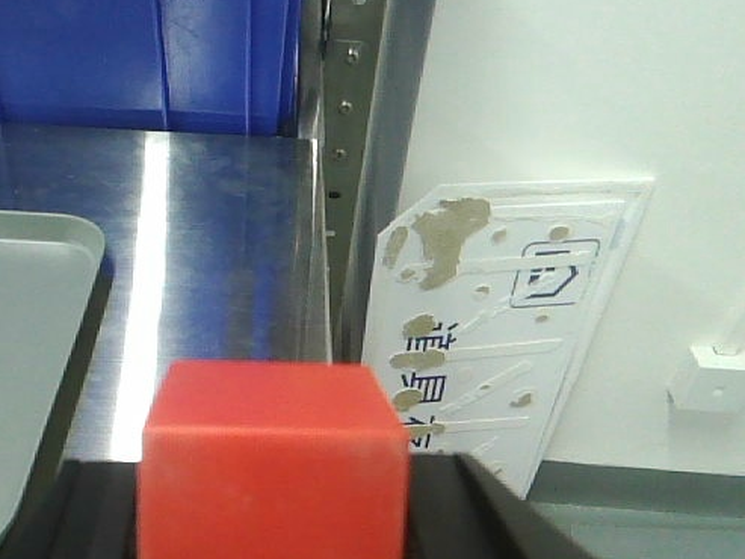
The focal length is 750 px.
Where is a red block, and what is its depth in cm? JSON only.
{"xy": [275, 463], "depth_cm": 9.0}
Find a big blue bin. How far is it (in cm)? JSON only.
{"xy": [189, 50], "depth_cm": 53.5}
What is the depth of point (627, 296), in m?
0.959
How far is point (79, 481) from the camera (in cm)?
10.3
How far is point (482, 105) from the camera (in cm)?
77.6
